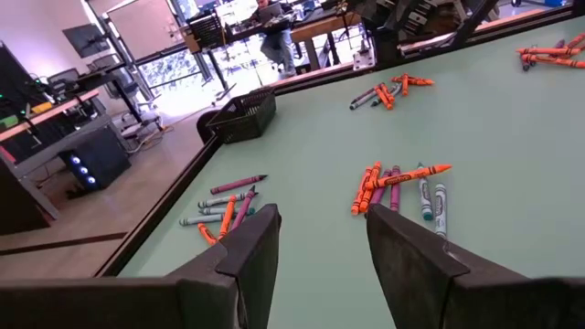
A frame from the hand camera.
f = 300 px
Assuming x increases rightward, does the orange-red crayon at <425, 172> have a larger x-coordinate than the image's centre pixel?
yes
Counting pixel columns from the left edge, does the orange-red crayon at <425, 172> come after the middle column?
yes
